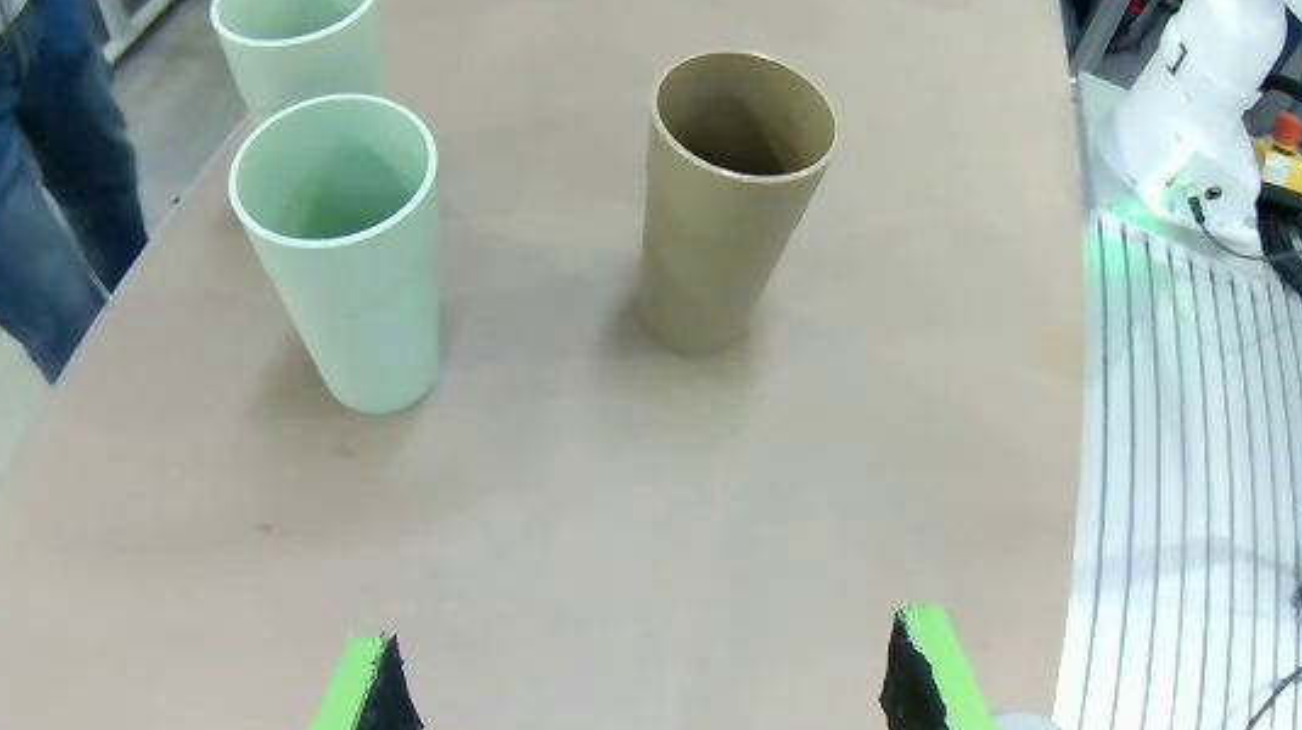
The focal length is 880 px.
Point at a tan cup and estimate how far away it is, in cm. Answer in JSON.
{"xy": [741, 147], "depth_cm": 44.6}
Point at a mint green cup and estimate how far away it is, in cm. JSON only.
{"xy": [337, 176], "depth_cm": 40.6}
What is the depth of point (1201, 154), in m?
0.716
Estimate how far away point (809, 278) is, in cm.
53.4
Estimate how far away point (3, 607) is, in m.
0.408
